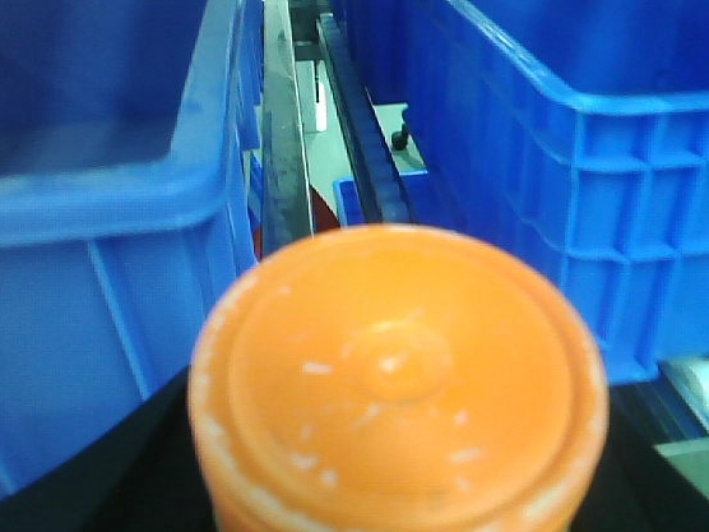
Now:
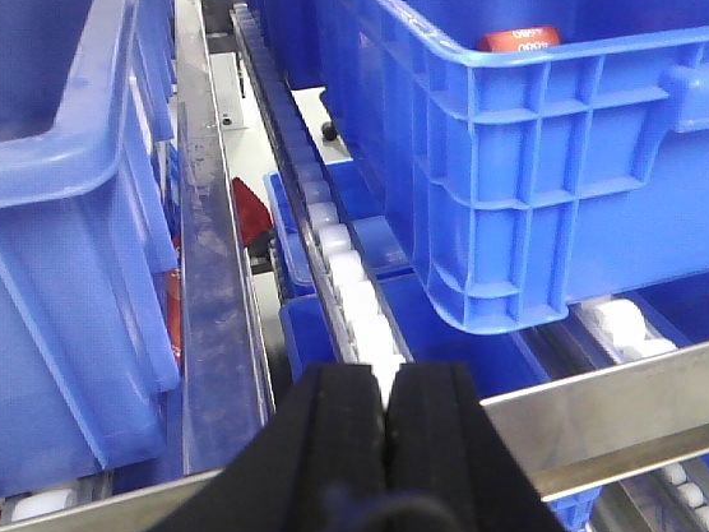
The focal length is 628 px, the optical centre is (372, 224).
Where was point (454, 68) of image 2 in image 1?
[562, 110]
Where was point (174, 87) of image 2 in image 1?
[261, 96]
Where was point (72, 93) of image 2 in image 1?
[185, 118]
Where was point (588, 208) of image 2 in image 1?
[691, 265]
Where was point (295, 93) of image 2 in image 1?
[376, 108]
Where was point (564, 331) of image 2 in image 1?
[650, 389]
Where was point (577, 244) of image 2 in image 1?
[674, 300]
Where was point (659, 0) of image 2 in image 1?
out of view
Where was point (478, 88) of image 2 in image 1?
[587, 134]
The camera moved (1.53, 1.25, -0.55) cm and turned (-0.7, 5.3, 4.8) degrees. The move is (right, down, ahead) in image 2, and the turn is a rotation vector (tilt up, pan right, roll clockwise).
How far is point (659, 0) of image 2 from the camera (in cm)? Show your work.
Same point in image 1: out of view, so can't triangulate
Depth by eye: about 58.1 cm
